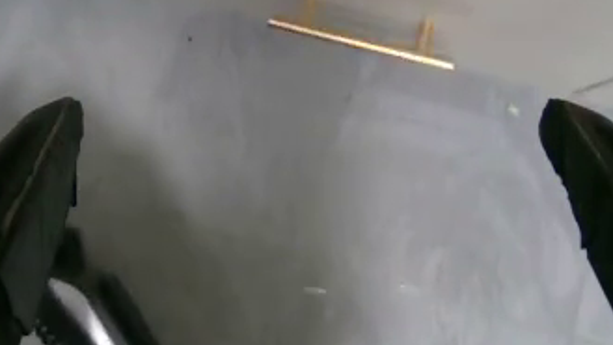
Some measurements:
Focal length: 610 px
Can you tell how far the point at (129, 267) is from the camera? around 70.1 cm
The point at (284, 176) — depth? around 69.6 cm
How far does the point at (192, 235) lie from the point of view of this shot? around 70.0 cm
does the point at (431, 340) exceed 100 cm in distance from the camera no
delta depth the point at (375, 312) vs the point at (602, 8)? around 36.1 cm
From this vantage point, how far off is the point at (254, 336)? around 70.8 cm
